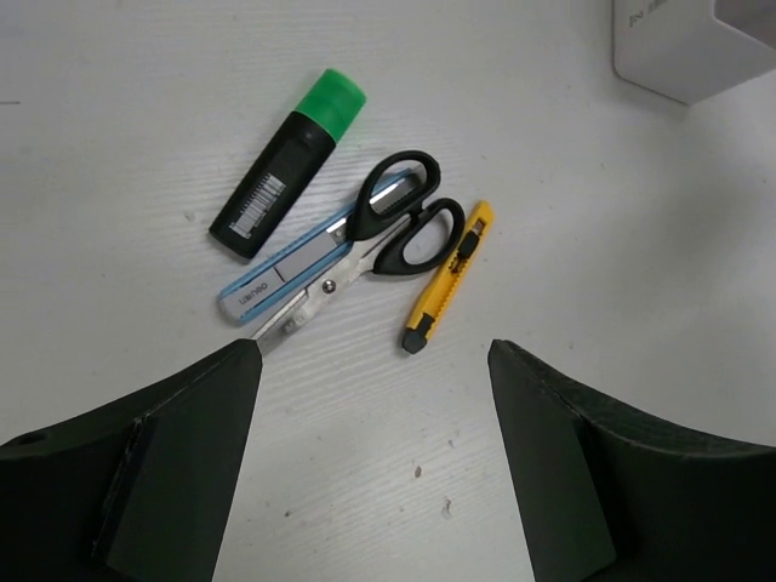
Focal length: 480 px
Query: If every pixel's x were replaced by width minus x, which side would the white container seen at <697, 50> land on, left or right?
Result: Left
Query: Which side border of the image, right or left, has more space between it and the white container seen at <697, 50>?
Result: Left
